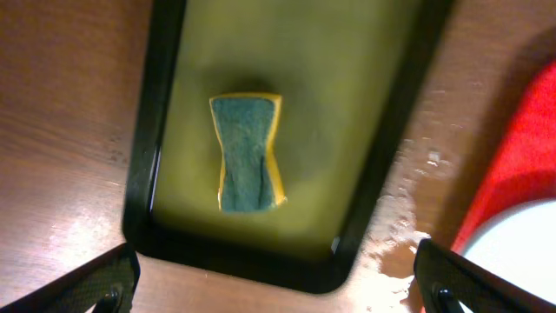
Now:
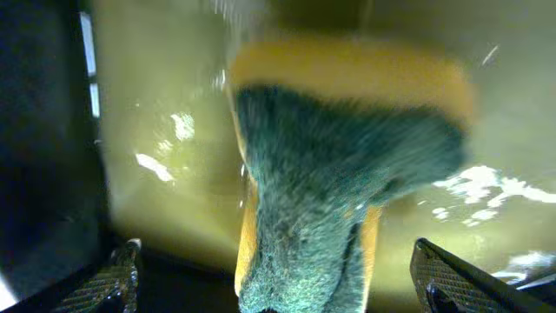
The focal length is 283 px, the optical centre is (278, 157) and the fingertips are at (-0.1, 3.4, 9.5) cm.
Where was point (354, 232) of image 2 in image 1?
[262, 158]
